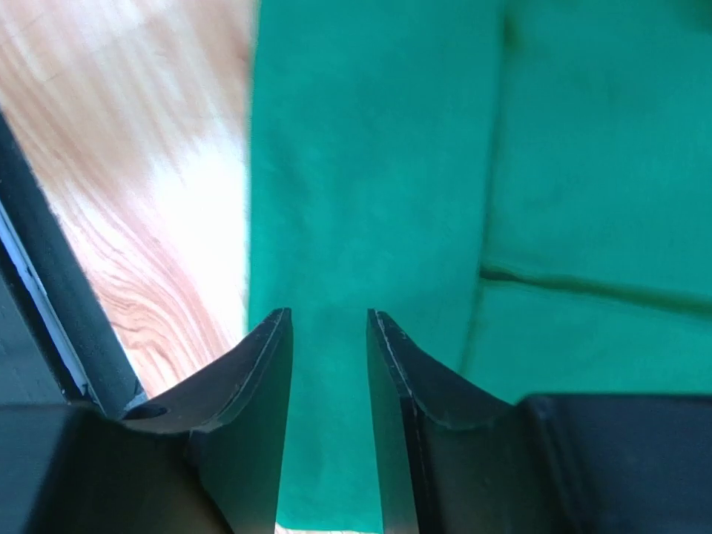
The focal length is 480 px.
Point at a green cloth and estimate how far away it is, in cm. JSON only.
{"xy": [377, 69], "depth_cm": 18.8}
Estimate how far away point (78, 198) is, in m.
0.218
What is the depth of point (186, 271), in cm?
21.5
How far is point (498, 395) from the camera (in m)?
0.198
